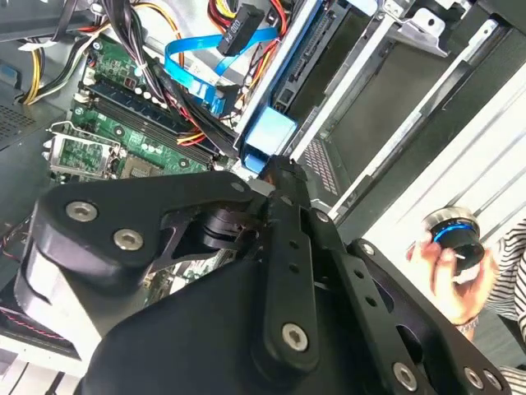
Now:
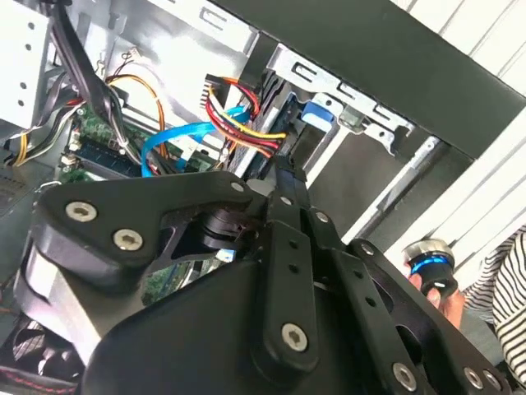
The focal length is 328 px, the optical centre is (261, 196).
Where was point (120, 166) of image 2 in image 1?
[135, 105]
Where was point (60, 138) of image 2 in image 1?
[73, 77]
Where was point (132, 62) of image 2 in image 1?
out of view
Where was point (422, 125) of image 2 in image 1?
[481, 2]
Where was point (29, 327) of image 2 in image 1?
hidden
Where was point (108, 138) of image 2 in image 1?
[123, 77]
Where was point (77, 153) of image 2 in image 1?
[91, 87]
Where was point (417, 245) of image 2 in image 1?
[438, 213]
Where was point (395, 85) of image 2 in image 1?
out of view
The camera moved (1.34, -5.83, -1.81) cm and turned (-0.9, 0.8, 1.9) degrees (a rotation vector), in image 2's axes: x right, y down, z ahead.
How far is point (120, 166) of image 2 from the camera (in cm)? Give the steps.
Match in image 1: (135, 105)
Lens distortion: small
Corrected for the turn = (135, 105) rotated by (0.9, -0.8, -1.9) degrees = (126, 103)
Parallax in y = 103 - 166 = -63 px
Pixels from centre = 103 - 196 = -93 px
Depth = (focal length × move down - pixels from centre × move ahead) / parallax = (328 × (-5.83) - (-93) × (-1.81)) / (-63) = (-1912.24 - 168.33) / (-63) = -2080.57 / (-63) = 33.0 cm
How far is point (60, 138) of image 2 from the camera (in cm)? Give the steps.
Match in image 1: (73, 77)
Lens distortion: small
Corrected for the turn = (73, 77) rotated by (0.9, -0.8, -1.9) degrees = (62, 77)
Parallax in y = 77 - 138 = -61 px
Pixels from centre = 77 - 196 = -119 px
Depth = (focal length × move down - pixels from centre × move ahead) / parallax = (328 × (-5.83) - (-119) × (-1.81)) / (-61) = (-1912.24 - 215.39) / (-61) = -2127.63 / (-61) = 34.9 cm
